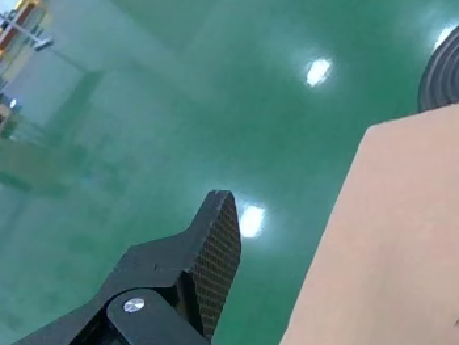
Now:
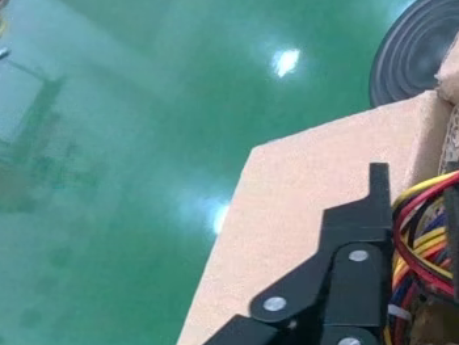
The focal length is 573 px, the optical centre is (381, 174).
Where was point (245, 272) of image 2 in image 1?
[372, 219]
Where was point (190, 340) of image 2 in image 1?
[321, 271]
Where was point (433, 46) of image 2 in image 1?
out of view
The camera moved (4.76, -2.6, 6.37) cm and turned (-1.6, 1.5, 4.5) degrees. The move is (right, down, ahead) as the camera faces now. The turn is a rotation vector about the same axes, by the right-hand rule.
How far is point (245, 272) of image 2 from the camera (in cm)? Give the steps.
Same point in image 1: (372, 219)
Lens distortion: small
Corrected for the turn = (372, 219) rotated by (1.6, -1.5, -4.5) degrees = (360, 204)
Shift in x = 360 - 245 = 115 px
Pixels from centre = 360 - 381 = -21 px
Depth = (focal length * move right - pixels from centre * move ahead) / shift = (573 * 4.76 - (-21) * 6.37) / 115 = (2727.48 - (-133.77)) / 115 = 2861.25 / 115 = 24.9 cm
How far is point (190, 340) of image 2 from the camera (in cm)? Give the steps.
Same point in image 1: (321, 271)
Lens distortion: small
Corrected for the turn = (321, 271) rotated by (1.6, -1.5, -4.5) degrees = (313, 260)
Shift in x = 313 - 190 = 123 px
Pixels from centre = 313 - 381 = -68 px
Depth = (focal length * move right - pixels from centre * move ahead) / shift = (573 * 4.76 - (-68) * 6.37) / 123 = (2727.48 - (-433.16)) / 123 = 3160.64 / 123 = 25.7 cm
